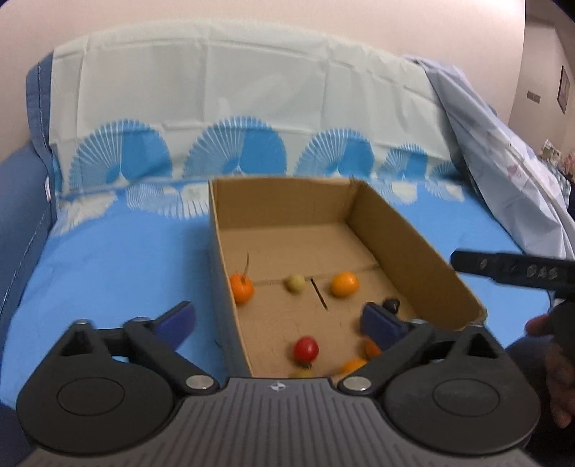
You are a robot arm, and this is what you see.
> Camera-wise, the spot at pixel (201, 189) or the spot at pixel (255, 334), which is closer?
The spot at pixel (255, 334)
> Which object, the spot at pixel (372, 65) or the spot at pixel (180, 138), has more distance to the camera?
The spot at pixel (372, 65)
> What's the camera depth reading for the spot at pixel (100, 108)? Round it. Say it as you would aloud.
Eighteen inches
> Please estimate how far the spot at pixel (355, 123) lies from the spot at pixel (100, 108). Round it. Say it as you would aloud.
Twenty-seven inches
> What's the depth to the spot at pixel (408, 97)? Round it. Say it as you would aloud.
Twenty-nine inches
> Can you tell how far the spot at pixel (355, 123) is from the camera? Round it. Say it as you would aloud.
Twenty-eight inches
